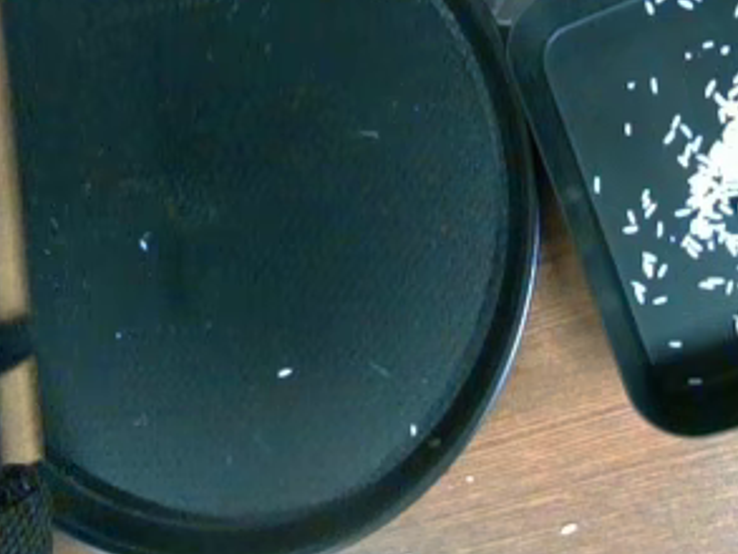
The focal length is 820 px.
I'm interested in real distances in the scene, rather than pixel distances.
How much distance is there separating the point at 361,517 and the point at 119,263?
17.9 cm

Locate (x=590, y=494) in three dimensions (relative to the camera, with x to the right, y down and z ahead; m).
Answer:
(0.102, 0.100, 0.376)

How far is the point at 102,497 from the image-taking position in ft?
1.50

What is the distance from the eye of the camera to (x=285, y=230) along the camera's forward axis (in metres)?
0.40

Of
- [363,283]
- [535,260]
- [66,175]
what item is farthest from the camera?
[66,175]

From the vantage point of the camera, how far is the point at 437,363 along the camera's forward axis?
0.39m

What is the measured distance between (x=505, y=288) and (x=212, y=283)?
5.88 inches

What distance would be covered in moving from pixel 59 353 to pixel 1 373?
8.0 centimetres

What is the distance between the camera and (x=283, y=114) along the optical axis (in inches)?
15.54

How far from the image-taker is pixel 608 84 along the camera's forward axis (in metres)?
0.35

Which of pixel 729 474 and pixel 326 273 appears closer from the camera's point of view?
pixel 729 474

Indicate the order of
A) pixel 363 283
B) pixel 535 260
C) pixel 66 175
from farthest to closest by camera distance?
1. pixel 66 175
2. pixel 363 283
3. pixel 535 260

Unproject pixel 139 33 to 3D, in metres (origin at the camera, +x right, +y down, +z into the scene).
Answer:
(-0.115, -0.123, 0.414)

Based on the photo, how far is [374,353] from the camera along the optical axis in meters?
0.40

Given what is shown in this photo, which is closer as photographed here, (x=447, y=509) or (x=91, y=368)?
(x=447, y=509)

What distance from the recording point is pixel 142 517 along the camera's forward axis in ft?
1.48

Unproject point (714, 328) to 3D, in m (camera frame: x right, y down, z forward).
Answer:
(0.150, 0.023, 0.347)

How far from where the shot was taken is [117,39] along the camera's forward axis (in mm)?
419

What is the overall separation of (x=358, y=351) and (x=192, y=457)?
0.11 meters

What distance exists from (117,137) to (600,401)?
10.75 inches

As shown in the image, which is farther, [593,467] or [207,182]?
[207,182]

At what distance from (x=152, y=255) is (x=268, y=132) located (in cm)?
9.1

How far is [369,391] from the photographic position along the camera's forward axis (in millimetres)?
400
